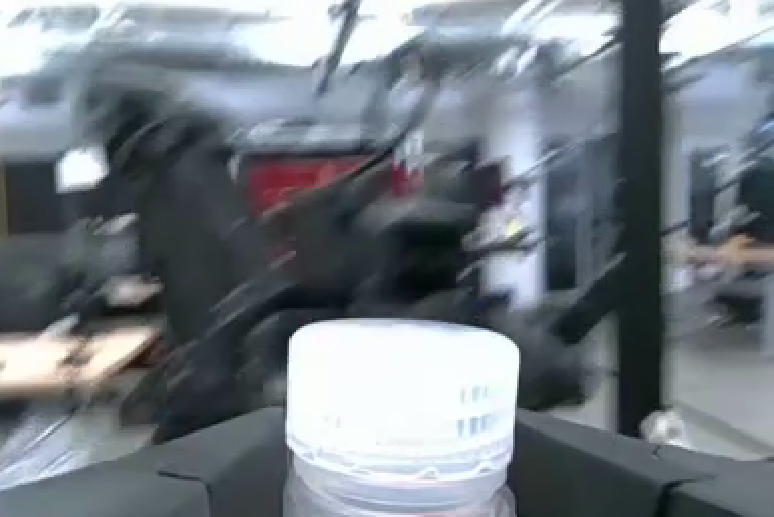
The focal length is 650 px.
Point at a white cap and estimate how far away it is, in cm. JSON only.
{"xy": [401, 385], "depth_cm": 8.2}
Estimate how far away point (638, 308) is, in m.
0.530
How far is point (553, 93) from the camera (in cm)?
374.3
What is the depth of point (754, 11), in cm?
367.9
